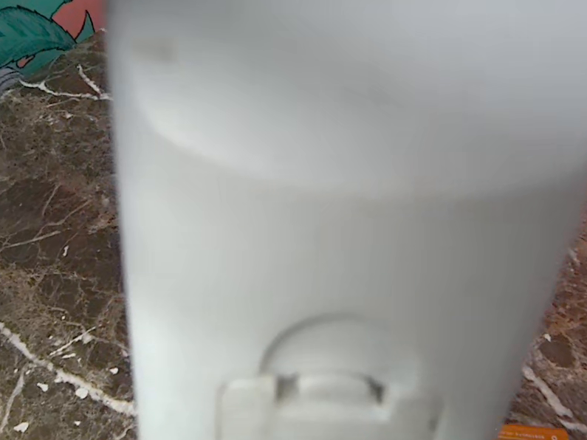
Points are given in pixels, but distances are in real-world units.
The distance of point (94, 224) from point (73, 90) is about 21.7 centimetres.
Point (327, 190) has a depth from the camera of 4.5 centimetres.
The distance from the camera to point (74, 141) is 47.2 centimetres.
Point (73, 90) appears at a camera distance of 53.8 centimetres.
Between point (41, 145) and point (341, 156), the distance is 50.2 centimetres.
